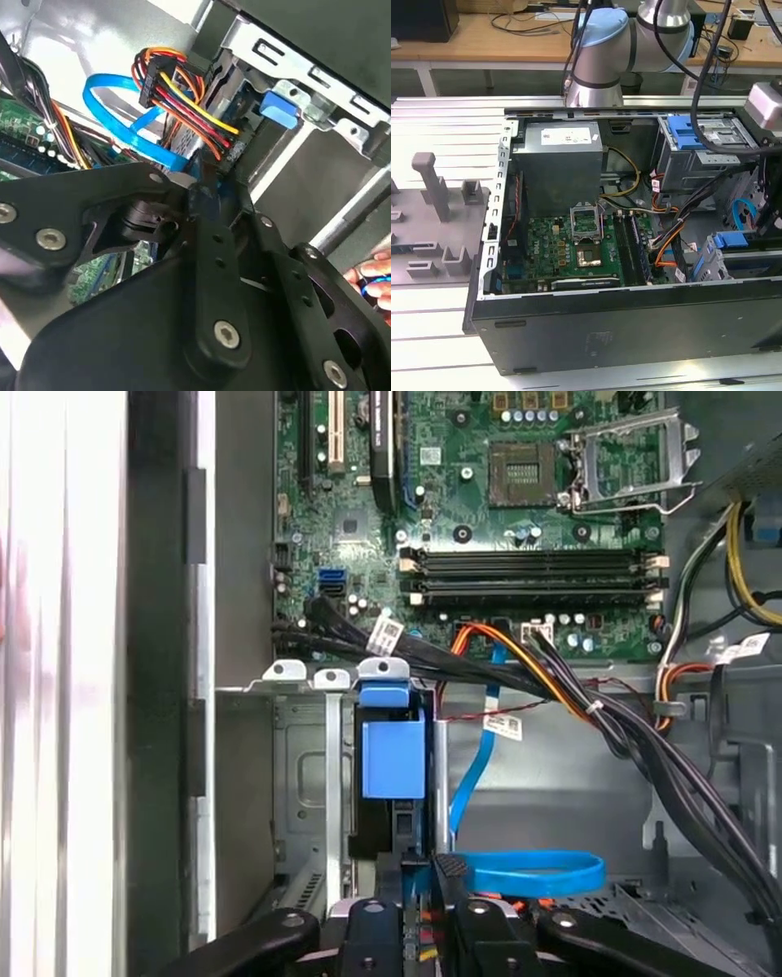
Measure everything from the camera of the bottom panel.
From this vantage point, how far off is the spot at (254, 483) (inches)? 10.6 in
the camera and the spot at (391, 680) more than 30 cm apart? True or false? false
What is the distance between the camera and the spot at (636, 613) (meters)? 0.304 m
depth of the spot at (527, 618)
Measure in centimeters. 30.0 cm
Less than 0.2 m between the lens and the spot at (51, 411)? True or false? false
